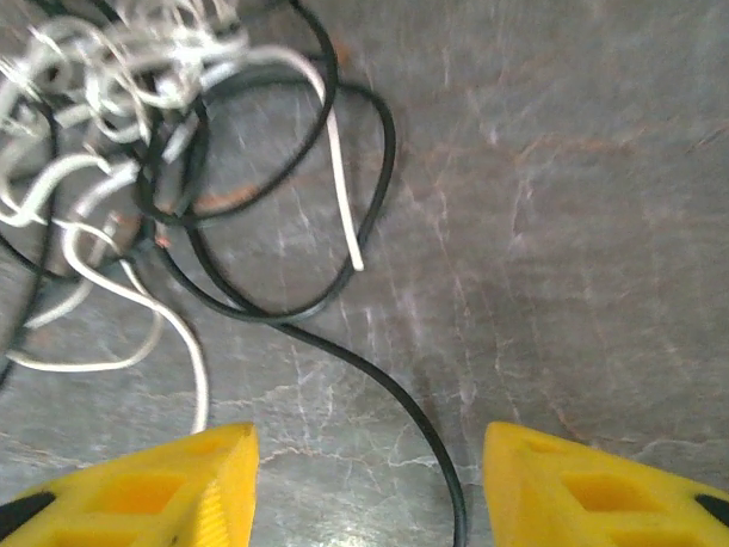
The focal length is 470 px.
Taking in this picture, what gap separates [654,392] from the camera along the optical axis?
11.8 centimetres

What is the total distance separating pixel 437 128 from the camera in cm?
14.0

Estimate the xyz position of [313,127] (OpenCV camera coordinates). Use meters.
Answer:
(-0.016, -0.046, 0.146)

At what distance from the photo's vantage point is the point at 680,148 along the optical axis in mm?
122

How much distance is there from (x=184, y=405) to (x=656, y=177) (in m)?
0.16

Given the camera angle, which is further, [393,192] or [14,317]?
[14,317]

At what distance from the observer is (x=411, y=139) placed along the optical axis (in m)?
0.14

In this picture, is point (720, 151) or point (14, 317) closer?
point (720, 151)

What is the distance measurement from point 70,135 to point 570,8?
0.18 m

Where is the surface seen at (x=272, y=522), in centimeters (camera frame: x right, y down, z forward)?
(-2.8, 7.5, 14.1)

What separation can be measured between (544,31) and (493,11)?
0.02 metres

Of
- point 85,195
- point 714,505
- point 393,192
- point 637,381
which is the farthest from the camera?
point 85,195

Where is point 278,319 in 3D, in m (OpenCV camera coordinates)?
(-0.026, 0.014, 0.144)

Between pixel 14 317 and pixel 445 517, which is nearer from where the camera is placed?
pixel 445 517

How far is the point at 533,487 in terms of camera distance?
0.07 m

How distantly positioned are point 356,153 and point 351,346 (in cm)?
6.0

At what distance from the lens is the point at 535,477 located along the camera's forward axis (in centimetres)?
6.8

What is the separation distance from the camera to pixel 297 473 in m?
0.14

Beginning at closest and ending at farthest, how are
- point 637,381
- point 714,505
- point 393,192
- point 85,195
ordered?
1. point 714,505
2. point 637,381
3. point 393,192
4. point 85,195

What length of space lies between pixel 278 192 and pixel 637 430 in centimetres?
12.3

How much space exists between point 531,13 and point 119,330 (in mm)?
167

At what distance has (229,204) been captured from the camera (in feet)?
0.51

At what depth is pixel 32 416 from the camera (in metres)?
0.17
